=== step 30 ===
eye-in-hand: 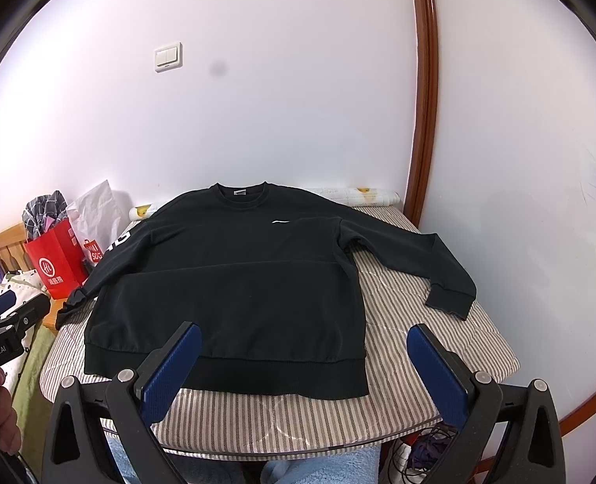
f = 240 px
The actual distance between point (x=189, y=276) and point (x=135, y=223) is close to 44.3 centimetres.
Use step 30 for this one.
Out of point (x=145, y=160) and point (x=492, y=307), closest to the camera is point (x=492, y=307).
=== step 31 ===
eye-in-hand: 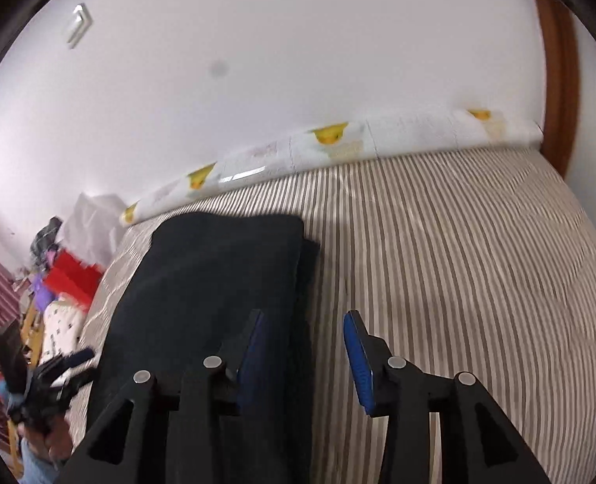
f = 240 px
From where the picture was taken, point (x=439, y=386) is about 6.3 centimetres away.
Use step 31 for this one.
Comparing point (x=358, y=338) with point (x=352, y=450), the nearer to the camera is point (x=358, y=338).
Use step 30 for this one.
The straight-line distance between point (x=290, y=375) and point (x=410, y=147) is 78.5 centimetres.
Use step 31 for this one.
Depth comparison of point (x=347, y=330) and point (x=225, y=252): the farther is point (x=225, y=252).
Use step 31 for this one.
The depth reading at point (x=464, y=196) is 23.0 centimetres.
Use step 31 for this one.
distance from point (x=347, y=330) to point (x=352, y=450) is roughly 11.3 centimetres
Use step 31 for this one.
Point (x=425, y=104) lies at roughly 29.5 centimetres from the camera.
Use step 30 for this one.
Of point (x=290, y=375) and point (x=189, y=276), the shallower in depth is point (x=290, y=375).
